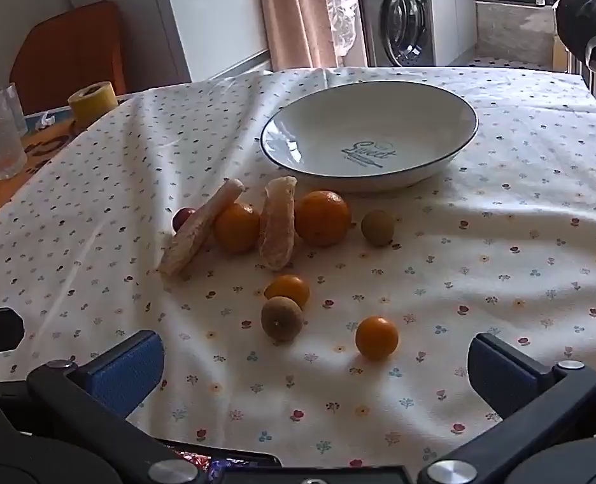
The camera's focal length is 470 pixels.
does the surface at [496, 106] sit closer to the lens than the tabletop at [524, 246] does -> no
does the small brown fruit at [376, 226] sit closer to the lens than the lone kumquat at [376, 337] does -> no
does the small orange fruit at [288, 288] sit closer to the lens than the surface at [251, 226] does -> yes
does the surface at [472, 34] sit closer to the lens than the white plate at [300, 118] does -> no
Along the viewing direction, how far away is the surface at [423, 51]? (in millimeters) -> ~2104 mm
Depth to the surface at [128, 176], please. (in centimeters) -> ~51.9 cm
